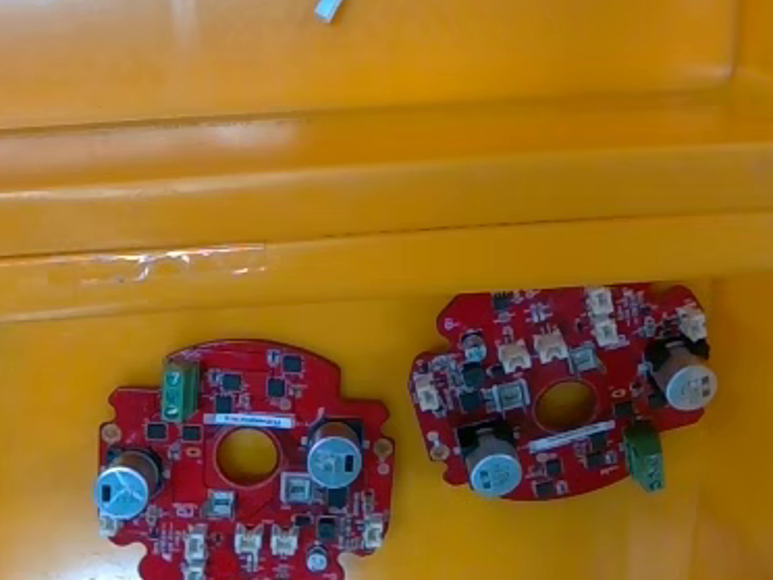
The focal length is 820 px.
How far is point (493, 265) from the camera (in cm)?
18.0
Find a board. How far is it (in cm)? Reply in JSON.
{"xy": [200, 535], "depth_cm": 25.6}
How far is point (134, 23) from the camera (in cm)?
22.2
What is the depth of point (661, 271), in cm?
18.3
